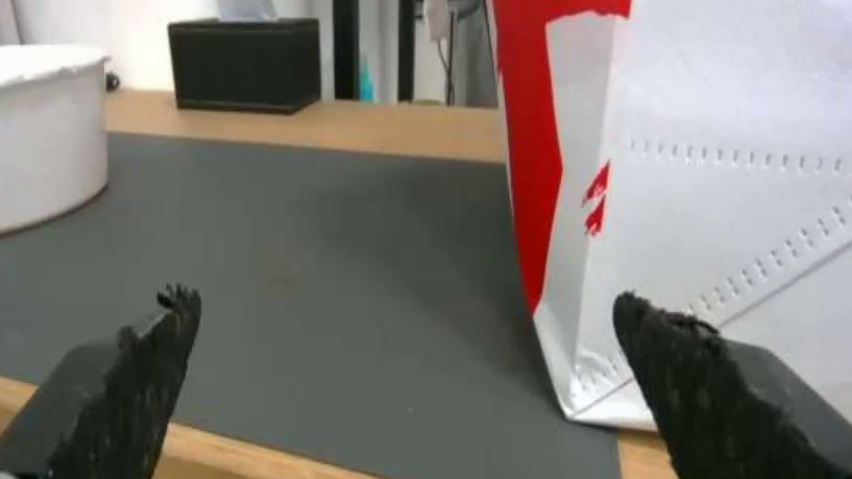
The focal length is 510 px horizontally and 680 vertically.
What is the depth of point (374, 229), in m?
0.41
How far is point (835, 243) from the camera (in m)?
0.18
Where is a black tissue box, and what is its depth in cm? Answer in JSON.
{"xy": [250, 66], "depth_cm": 75.1}
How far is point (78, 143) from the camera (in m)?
0.44
